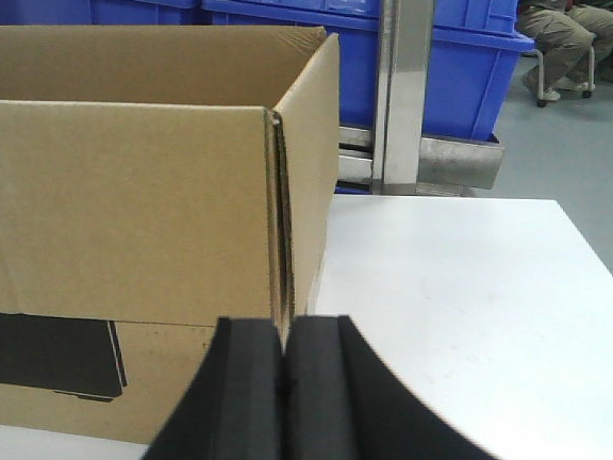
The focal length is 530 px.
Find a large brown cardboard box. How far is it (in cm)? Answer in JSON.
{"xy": [136, 176], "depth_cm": 28.3}
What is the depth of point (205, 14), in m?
0.817
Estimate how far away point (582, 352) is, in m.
0.481
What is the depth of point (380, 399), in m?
0.081
